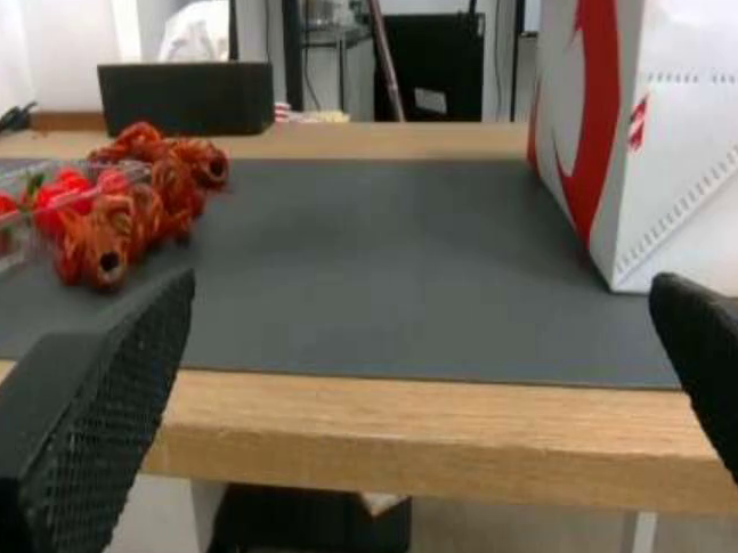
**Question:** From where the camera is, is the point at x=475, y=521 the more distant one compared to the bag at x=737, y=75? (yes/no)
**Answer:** Yes

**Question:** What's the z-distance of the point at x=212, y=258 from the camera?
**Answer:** It's about 0.394 m away.

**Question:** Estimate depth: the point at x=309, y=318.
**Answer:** The point at x=309, y=318 sits about 0.315 m away.

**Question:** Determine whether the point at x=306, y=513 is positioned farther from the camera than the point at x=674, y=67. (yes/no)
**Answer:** Yes

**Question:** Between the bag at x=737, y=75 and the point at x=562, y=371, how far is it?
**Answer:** 0.155 m or so.

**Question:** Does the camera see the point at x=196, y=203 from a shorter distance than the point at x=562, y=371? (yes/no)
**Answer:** No

